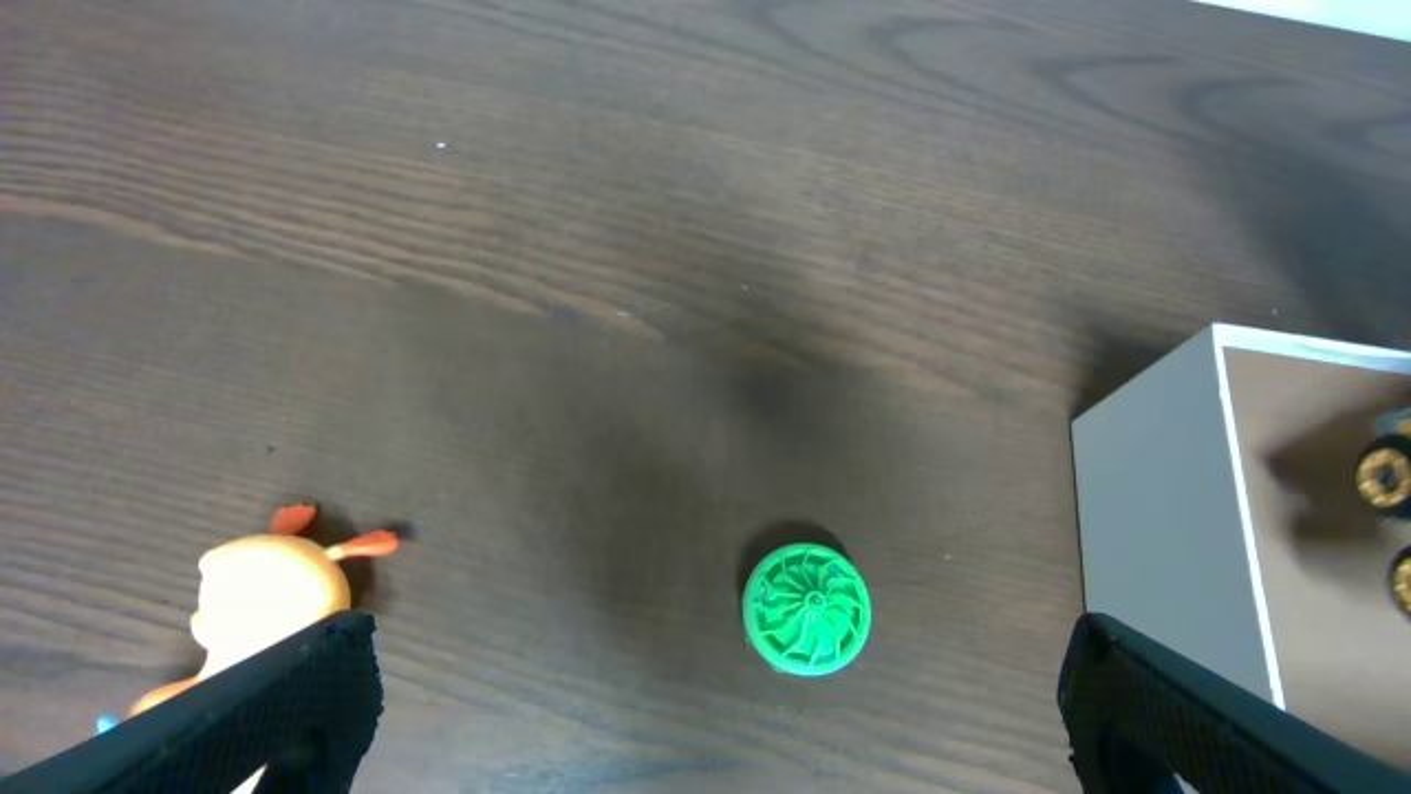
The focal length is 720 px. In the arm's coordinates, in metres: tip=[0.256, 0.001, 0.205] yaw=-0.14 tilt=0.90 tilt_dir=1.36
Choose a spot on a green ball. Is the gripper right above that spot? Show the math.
Green ball: pixel (805, 587)
Where the gripper would land: (656, 708)
Gap right in the image: about 0.057 m
Gap up in the image: about 0.045 m
Image right, in the arm's axes = (cos(yaw), sin(yaw)) = (cos(-0.14), sin(-0.14)) = (0.990, -0.140)
Image up, in the arm's axes = (-sin(yaw), cos(yaw)) = (0.140, 0.990)
Move = gap right * image right + gap up * image up = 0.057 * (0.990, -0.140) + 0.045 * (0.140, 0.990) = (0.063, 0.037) m
Goal = tip + move = (0.256, 0.001) + (0.063, 0.037) = (0.319, 0.038) m
Distance to move = sqrt(0.063^2 + 0.037^2) = 0.073 m
Lined up (within 0.02 m)? 0.073 >= 0.02, so no
